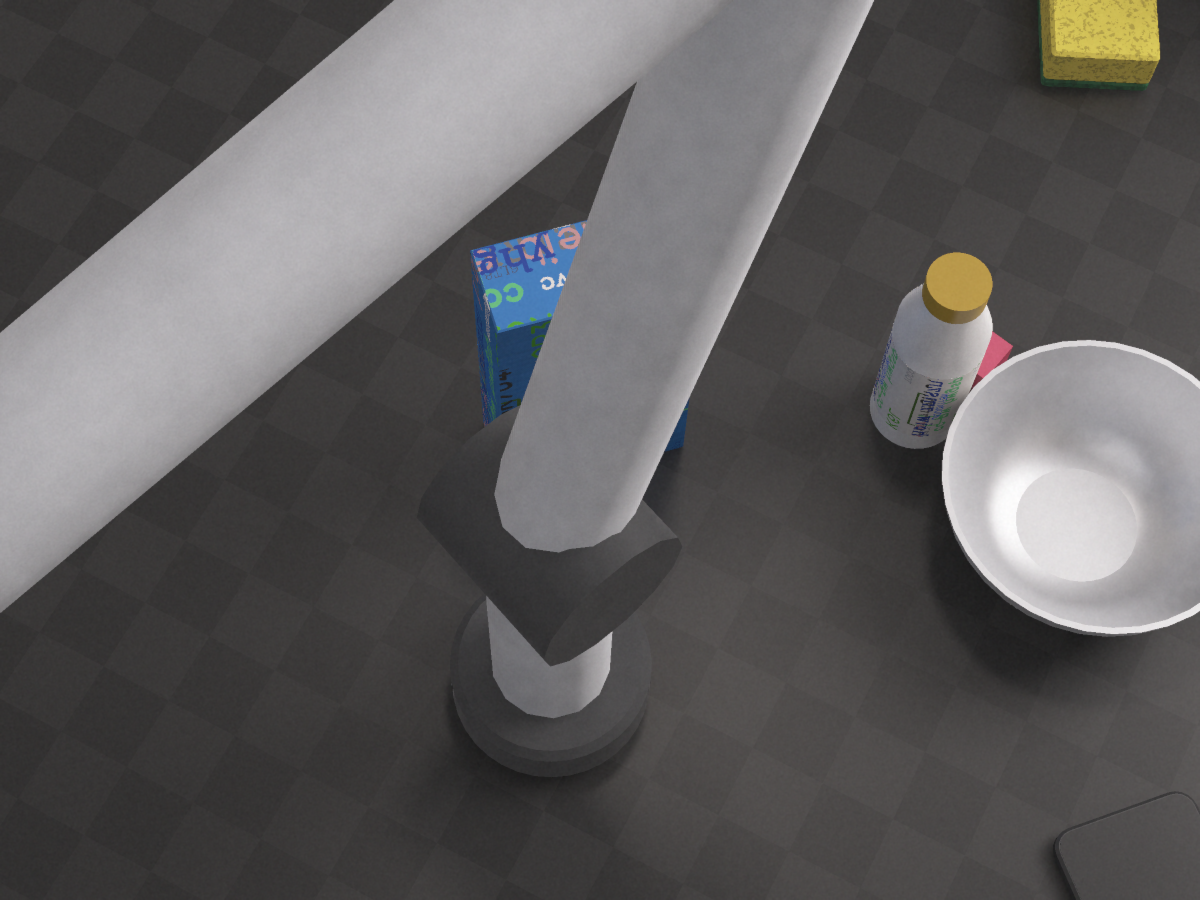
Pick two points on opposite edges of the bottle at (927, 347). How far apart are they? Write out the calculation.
True size ~ 4.4 cm
Edges: (890, 335), (979, 365)
Size in the image = sqrt((979 - 890)**2 + (365 - 335)**2) = 94 px
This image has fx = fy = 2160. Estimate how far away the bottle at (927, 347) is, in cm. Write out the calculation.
Depth = focal length * true size / size in the image = 2160 * 4.4 / 94 = 101.1 cm
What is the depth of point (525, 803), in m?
1.016
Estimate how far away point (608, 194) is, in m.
0.685
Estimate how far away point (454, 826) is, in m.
1.011
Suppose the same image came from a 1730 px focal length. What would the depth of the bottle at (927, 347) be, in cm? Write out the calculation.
Depth = focal length * true size / size in the image = 1730 * 4.4 / 94 = 81.0 cm
